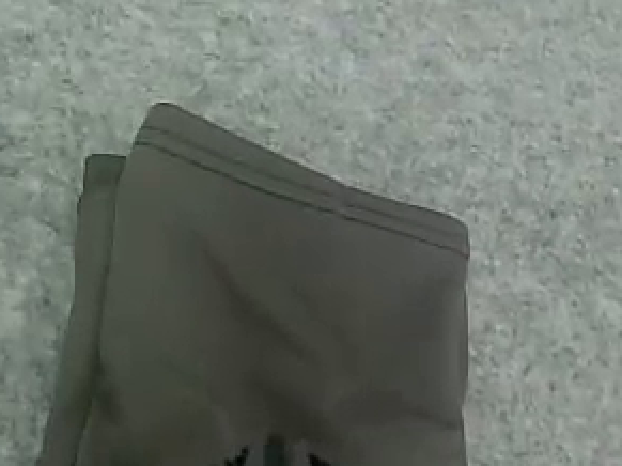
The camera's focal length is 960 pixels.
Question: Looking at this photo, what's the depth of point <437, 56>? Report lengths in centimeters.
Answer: around 48.8 cm

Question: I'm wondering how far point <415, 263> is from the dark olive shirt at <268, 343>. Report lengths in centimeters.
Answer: around 7.5 cm

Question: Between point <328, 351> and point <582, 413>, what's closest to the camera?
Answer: point <328, 351>

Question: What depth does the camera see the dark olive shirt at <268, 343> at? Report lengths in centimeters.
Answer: around 36.7 cm

